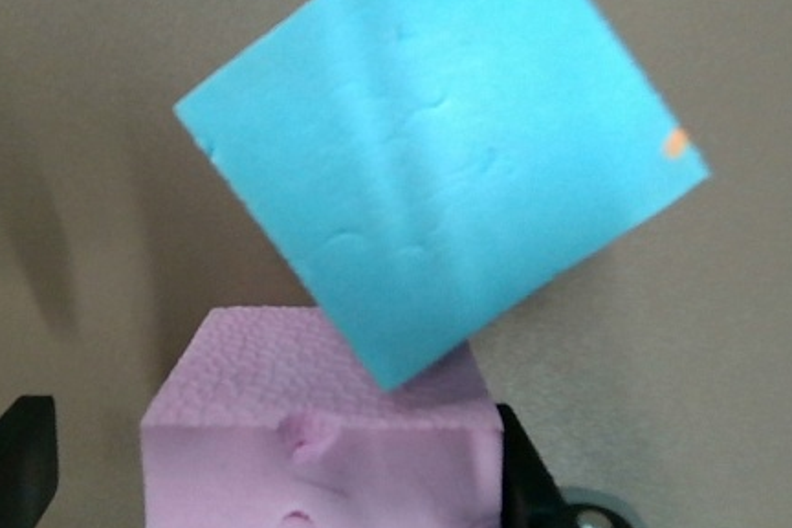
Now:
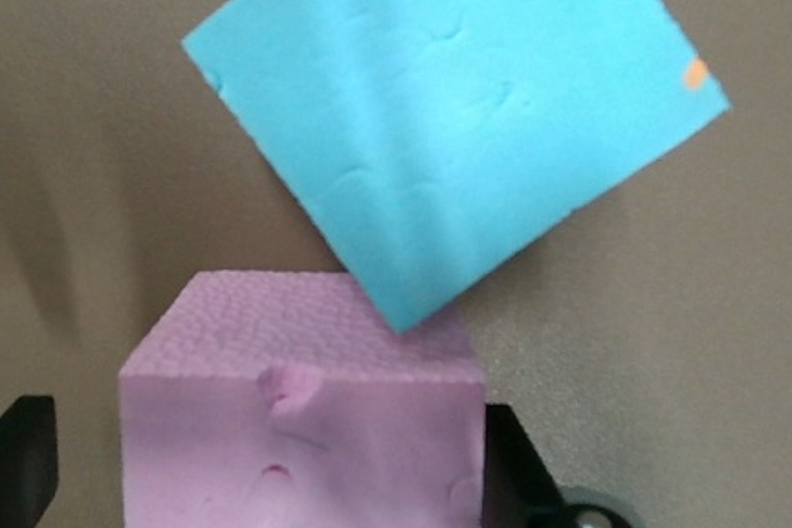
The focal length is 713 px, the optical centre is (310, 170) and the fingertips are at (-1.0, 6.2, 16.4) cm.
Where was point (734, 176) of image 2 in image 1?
[720, 222]
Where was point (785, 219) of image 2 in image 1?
[771, 264]
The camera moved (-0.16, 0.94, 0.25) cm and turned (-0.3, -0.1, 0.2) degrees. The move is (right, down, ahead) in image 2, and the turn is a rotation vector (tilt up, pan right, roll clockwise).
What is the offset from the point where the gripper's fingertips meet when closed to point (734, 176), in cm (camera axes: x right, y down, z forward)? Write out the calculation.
Same point in image 1: (720, 222)
Lens distortion: small
With the camera's turn undone = (720, 222) rotated by (0.3, 0.1, -0.2) degrees = (722, 217)
Disparity in y = 217 - 176 = 41 px
Pixels from centre = 217 - 170 = 47 px
Depth = (focal length * move down - pixels from centre * move ahead) / disparity = (713 * 0.94 - 47 * 0.25) / 41 = (670.22 - 11.75) / 41 = 658.47 / 41 = 16.1 cm
Right of the camera = (x - centre x) * depth / focal length = (734 - 310) * 16.1 / 713 = 9.6 cm
Down from the camera = (y - centre y) * depth / focal length = (176 - 170) * 16.1 / 713 = 0.1 cm
Offset = (right, down, depth) - fingertips = (9.6, 0.1, 16.1) - (-1.0, 6.2, 16.4) = (10.6, -6.1, -0.3) cm
Would closing now pinch that exact spot? no
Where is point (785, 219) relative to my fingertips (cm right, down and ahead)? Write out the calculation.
Same point in image 1: (771, 264)
Lens distortion: small
With the camera's turn undone = (771, 264) rotated by (0.3, 0.1, -0.2) degrees = (773, 259)
Disparity in y = 259 - 219 = 40 px
Pixels from centre = 259 - 170 = 89 px
Depth = (focal length * move down - pixels from centre * move ahead) / disparity = (713 * 0.94 - 89 * 0.25) / 40 = (670.22 - 22.25) / 40 = 647.97 / 40 = 16.2 cm
Right of the camera = (x - centre x) * depth / focal length = (785 - 310) * 16.2 / 713 = 10.8 cm
Down from the camera = (y - centre y) * depth / focal length = (219 - 170) * 16.2 / 713 = 1.1 cm
Offset = (right, down, depth) - fingertips = (10.8, 1.1, 16.2) - (-1.0, 6.2, 16.4) = (11.8, -5.1, -0.2) cm
Would closing now pinch that exact spot? no
